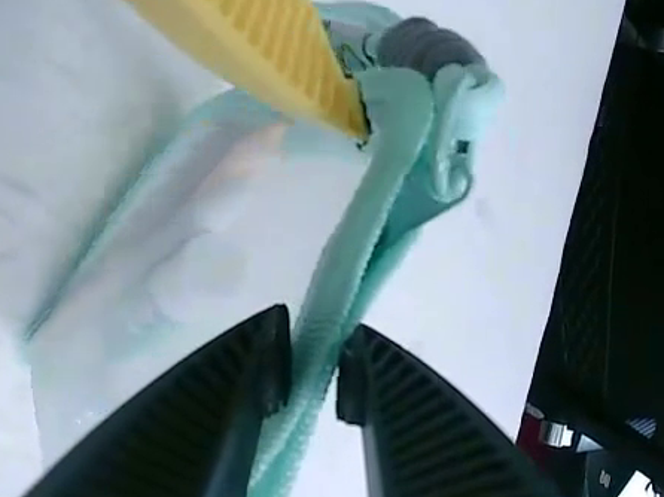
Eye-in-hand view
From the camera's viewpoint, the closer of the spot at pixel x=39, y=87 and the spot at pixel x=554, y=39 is the spot at pixel x=39, y=87.
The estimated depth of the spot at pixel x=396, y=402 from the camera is 10.8 cm.
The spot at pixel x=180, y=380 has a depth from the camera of 11.3 cm.
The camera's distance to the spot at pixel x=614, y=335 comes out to 78.5 cm.
